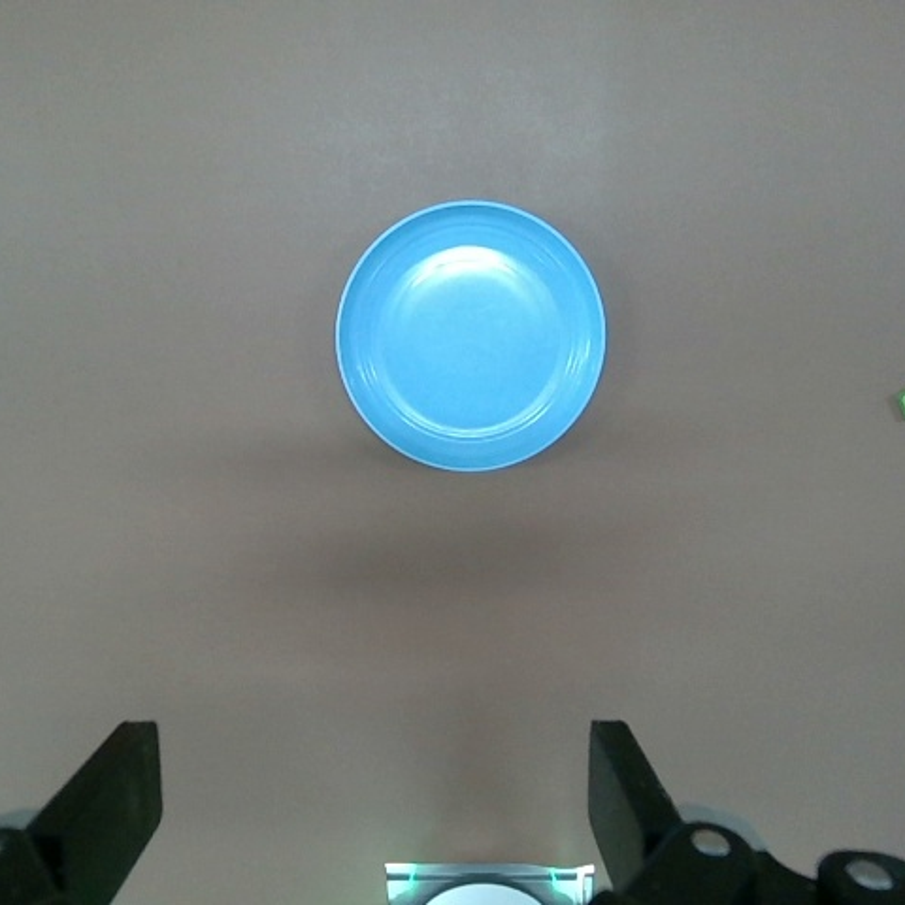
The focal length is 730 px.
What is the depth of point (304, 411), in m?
0.579
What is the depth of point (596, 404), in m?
0.569
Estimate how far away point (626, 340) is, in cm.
55.6
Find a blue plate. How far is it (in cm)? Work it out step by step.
Pixel: (468, 319)
Edge pixels: (375, 431), (567, 239)
Size in pixels = sqrt((567 - 375)**2 + (431 - 239)**2) = 272 px
Actual size ~ 19.7 cm
Depth = focal length * actual size / size in pixels = 730 * 19.7 / 272 = 52.9 cm
